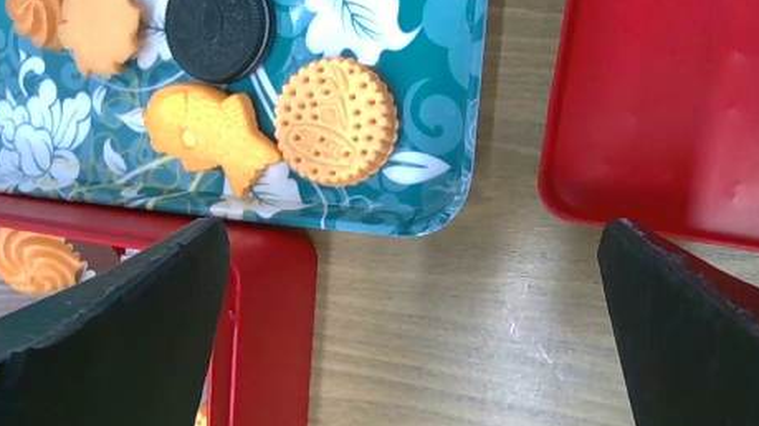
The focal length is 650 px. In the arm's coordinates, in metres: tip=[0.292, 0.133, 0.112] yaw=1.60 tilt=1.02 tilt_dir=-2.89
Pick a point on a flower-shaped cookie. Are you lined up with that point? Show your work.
Flower-shaped cookie: pixel (101, 15)
Going straight down, the gripper lands at: (497, 304)
Error right in the image ≈ -0.155 m
Error up in the image ≈ 0.121 m
Image right, in the arm's axes = (cos(yaw), sin(yaw)) = (cos(1.60), sin(1.60)) = (-0.029, 1.000)
Image up, in the arm's axes = (-sin(yaw), cos(yaw)) = (-1.000, -0.029)
Move = error right × image right + error up × image up = -0.155 × (-0.029, 1.000) + 0.121 × (-1.000, -0.029) = (-0.117, -0.159) m
Target = tip + move = (0.292, 0.133) + (-0.117, -0.159) = (0.175, -0.026) m
Distance to move = √((-0.117)² + (-0.159)²) = 0.197 m
Lined up (within 0.02 m)? 0.197 ≥ 0.02, so no
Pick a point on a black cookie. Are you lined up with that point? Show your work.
Black cookie: pixel (220, 12)
Going straight down, the gripper lands at: (497, 304)
Error right in the image ≈ -0.098 m
Error up in the image ≈ 0.114 m
Image right, in the arm's axes = (cos(yaw), sin(yaw)) = (cos(1.60), sin(1.60)) = (-0.029, 1.000)
Image up, in the arm's axes = (-sin(yaw), cos(yaw)) = (-1.000, -0.029)
Move = error right × image right + error up × image up = -0.098 × (-0.029, 1.000) + 0.114 × (-1.000, -0.029) = (-0.111, -0.101) m
Target = tip + move = (0.292, 0.133) + (-0.111, -0.101) = (0.181, 0.032) m
Distance to move = √((-0.111)² + (-0.101)²) = 0.150 m
Lined up (within 0.02 m)? 0.150 ≥ 0.02, so no
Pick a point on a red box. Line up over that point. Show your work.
Red box: pixel (263, 345)
Going straight down, the gripper lands at: (497, 304)
Error right in the image ≈ -0.076 m
Error up in the image ≈ -0.014 m
Image right, in the arm's axes = (cos(yaw), sin(yaw)) = (cos(1.60), sin(1.60)) = (-0.029, 1.000)
Image up, in the arm's axes = (-sin(yaw), cos(yaw)) = (-1.000, -0.029)
Move = error right × image right + error up × image up = -0.076 × (-0.029, 1.000) + (-0.014) × (-1.000, -0.029) = (0.016, -0.076) m
Target = tip + move = (0.292, 0.133) + (0.016, -0.076) = (0.308, 0.057) m
Distance to move = √(0.016² + (-0.076)²) = 0.078 m
Lined up before moving (within 0.02 m)? 0.078 ≥ 0.02, so no
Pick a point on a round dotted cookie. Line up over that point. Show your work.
Round dotted cookie: pixel (338, 114)
Going straight down, the gripper lands at: (497, 304)
Error right in the image ≈ -0.052 m
Error up in the image ≈ 0.071 m
Image right, in the arm's axes = (cos(yaw), sin(yaw)) = (cos(1.60), sin(1.60)) = (-0.029, 1.000)
Image up, in the arm's axes = (-sin(yaw), cos(yaw)) = (-1.000, -0.029)
Move = error right × image right + error up × image up = -0.052 × (-0.029, 1.000) + 0.071 × (-1.000, -0.029) = (-0.069, -0.054) m
Target = tip + move = (0.292, 0.133) + (-0.069, -0.054) = (0.223, 0.079) m
Distance to move = √((-0.069)² + (-0.054)²) = 0.088 m
Lined up before moving (within 0.02 m)? 0.088 ≥ 0.02, so no
